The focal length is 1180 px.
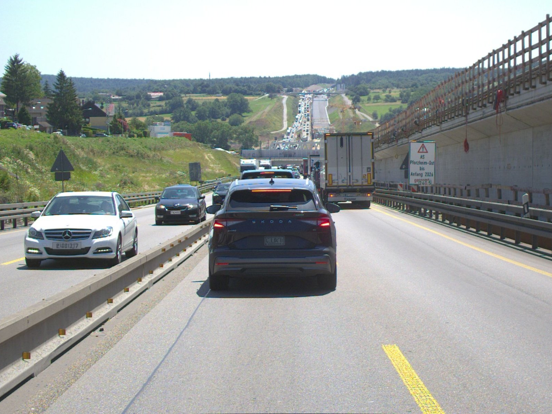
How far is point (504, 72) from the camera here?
45015mm

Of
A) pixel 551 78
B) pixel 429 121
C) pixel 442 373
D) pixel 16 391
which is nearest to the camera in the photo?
pixel 16 391

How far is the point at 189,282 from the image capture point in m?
18.2

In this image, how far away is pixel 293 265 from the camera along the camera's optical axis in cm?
1565

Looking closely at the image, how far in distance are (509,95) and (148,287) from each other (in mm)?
28829

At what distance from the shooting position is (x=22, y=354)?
9199mm

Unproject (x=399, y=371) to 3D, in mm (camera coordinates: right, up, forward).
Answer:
(986, -1309, 9449)

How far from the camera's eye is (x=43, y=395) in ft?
28.4

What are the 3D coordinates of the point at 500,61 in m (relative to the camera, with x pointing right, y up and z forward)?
(8.77, 5.62, 46.02)

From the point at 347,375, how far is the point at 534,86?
1221 inches

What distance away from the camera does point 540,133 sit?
144 ft

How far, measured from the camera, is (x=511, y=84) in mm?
43875

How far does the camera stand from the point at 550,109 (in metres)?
38.9

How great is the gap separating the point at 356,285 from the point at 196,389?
29.7 feet

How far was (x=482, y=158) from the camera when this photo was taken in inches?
2318

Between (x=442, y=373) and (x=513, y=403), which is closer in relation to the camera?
(x=513, y=403)

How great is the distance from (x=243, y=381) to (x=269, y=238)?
266 inches

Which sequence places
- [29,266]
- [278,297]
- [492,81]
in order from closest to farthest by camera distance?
[278,297] < [29,266] < [492,81]

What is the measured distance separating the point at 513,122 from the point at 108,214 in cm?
2668

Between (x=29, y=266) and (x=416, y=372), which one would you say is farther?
(x=29, y=266)

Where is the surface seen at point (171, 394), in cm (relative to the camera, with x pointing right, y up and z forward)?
(-76, -135, 854)

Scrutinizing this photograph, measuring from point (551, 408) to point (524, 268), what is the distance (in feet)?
42.1

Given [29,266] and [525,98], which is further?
[525,98]
